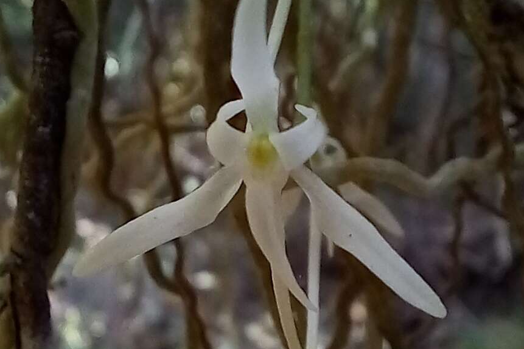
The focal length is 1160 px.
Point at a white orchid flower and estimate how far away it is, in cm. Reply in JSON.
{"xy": [265, 179], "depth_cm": 22.3}
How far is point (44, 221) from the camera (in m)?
0.281
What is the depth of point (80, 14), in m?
0.270
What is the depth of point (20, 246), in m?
0.279
